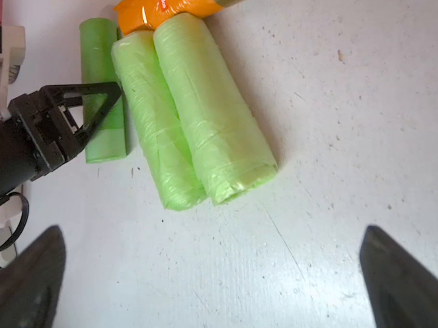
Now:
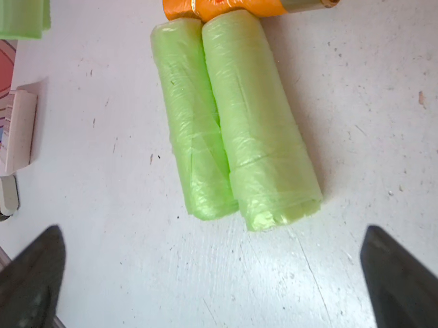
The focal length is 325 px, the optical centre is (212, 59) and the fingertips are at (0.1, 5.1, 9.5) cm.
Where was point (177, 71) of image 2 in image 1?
[137, 78]
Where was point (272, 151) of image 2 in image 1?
[222, 128]
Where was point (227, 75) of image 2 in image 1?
[177, 71]
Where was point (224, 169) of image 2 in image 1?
[188, 156]
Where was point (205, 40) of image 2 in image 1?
[156, 45]
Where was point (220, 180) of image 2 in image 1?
[186, 168]
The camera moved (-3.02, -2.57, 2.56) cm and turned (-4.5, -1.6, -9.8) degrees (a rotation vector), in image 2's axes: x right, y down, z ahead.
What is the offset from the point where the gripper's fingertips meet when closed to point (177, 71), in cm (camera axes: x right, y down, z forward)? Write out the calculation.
Match in image 1: (137, 78)
Lens distortion: small
Corrected for the turn = (137, 78) rotated by (4.5, 1.6, 9.8) degrees = (147, 40)
Shift in y = 40 − 71 = -31 px
Pixels from centre = 40 − 59 = -19 px
Depth = (focal length × move down − pixels from centre × move ahead) ÷ shift = (325 × (-2.57) − (-19) × 2.56) ÷ (-31) = (-835.25 − (-48.64)) ÷ (-31) = -786.61 ÷ (-31) = 25.4 cm
Right of the camera = (x − centre x) × depth ÷ focal length = (177 − 212) × 25.4 ÷ 325 = -2.7 cm
Down from the camera = (y − centre y) × depth ÷ focal length = (71 − 59) × 25.4 ÷ 325 = 0.9 cm
From the fingertips = (right, down, depth) − fingertips = (-2.7, 0.9, 25.4) − (0.1, 5.1, 9.5) = (-2.8, -4.2, 15.9) cm
Between the fingers? no
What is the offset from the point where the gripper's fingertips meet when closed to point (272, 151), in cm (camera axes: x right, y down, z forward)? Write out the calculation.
Match in image 1: (222, 128)
Lens distortion: small
Corrected for the turn = (222, 128) rotated by (4.5, 1.6, 9.8) degrees = (221, 103)
Shift in x = 221 − 272 = -51 px
Pixels from centre = 221 − 212 = 9 px
Depth = (focal length × move right − pixels from centre × move ahead) ÷ shift = (325 × (-3.02) − 9 × 2.56) ÷ (-51) = (-981.5 − 23.04) ÷ (-51) = -1004.54 ÷ (-51) = 19.7 cm
Right of the camera ≈ 3.6 cm
Down from the camera ≈ 5.2 cm
From the fingertips = (right, down, depth) − fingertips = (3.6, 5.2, 19.7) − (0.1, 5.1, 9.5) = (3.5, 0.1, 10.2) cm
Between the fingers? no
